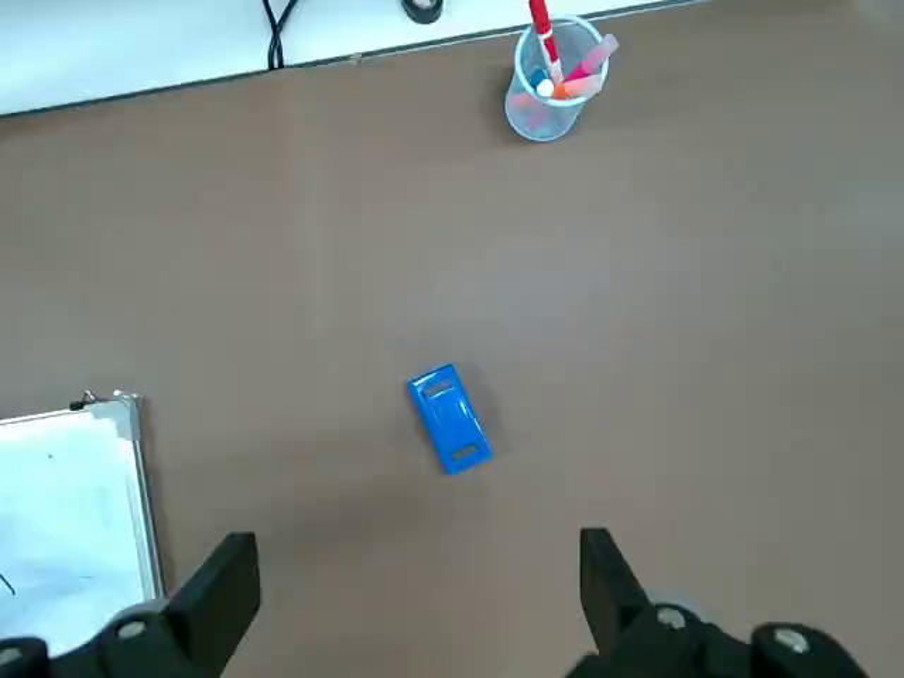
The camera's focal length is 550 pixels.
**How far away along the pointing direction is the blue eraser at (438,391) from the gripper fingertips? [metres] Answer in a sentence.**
The forward offset of the blue eraser at (438,391) from the gripper's fingertips along the gripper's axis is 0.41 metres.

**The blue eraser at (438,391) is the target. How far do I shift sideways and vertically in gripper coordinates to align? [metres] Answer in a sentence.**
Aligning the claw with the blue eraser at (438,391) in the gripper frame takes 0.01 metres to the left and 0.04 metres down.

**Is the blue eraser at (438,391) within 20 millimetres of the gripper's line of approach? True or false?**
false

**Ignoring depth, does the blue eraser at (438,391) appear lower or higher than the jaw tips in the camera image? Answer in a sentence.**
In the camera image, the blue eraser at (438,391) appears higher than the jaw tips.

